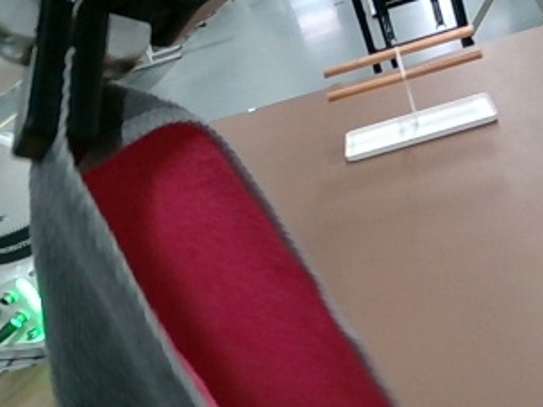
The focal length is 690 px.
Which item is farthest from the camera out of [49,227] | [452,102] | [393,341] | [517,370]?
[452,102]

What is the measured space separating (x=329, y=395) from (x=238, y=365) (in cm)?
2.6

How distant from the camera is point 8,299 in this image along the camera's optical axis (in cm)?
86.3

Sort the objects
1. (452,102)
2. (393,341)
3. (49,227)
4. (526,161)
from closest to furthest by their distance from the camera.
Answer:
1. (49,227)
2. (393,341)
3. (526,161)
4. (452,102)

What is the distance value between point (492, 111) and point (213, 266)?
91.0cm

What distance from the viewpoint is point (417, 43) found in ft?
3.766

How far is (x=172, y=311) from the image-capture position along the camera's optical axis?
0.192m

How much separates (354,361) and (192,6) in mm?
125

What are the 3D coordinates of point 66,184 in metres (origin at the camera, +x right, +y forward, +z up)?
(-0.051, 0.180, 0.005)

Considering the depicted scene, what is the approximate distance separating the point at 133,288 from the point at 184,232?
0.091 ft

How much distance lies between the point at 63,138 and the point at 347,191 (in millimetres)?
803

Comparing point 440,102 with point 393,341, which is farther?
point 440,102

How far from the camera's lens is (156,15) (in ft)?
0.734

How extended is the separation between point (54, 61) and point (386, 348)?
51.4cm

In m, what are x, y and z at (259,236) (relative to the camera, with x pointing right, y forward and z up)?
(-0.003, 0.201, -0.009)

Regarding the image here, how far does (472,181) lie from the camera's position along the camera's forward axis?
2.852ft

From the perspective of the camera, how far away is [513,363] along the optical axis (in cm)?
56.8

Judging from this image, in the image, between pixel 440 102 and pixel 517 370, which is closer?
pixel 517 370

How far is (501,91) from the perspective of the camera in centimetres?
110.2

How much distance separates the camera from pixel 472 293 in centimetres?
67.0

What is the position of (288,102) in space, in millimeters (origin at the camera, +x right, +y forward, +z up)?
(38, 1459, 214)

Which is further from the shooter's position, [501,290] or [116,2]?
[501,290]

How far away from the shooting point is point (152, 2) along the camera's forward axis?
0.222m
